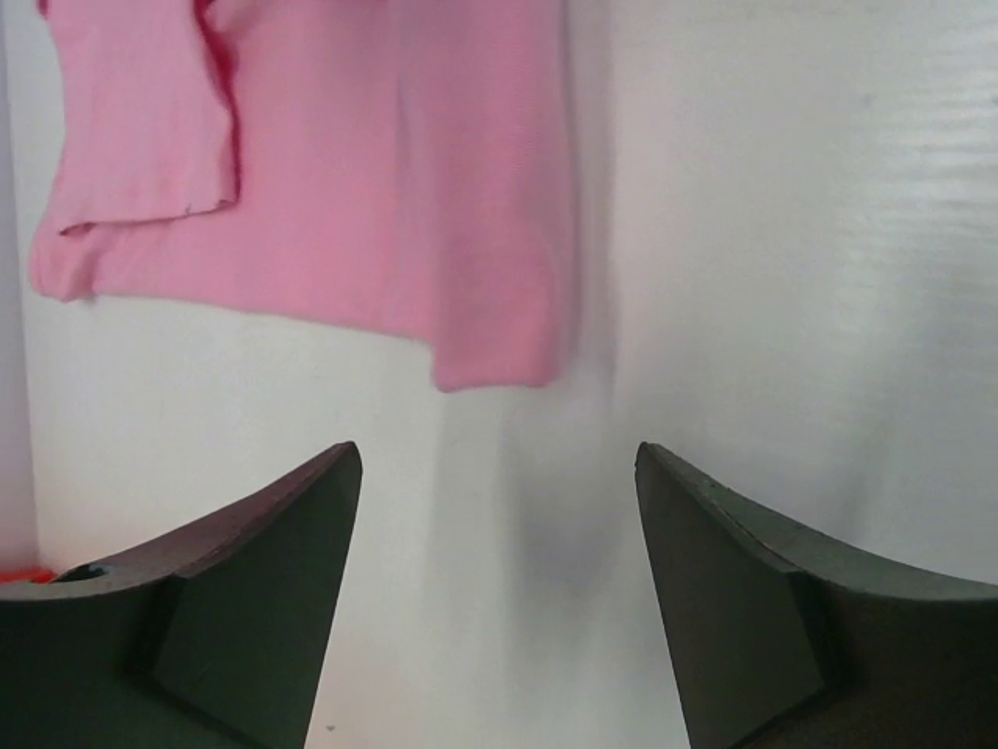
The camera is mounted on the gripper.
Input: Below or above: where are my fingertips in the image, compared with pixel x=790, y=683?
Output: above
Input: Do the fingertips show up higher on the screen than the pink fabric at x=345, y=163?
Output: no
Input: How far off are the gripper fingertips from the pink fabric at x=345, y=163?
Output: 5.7 inches
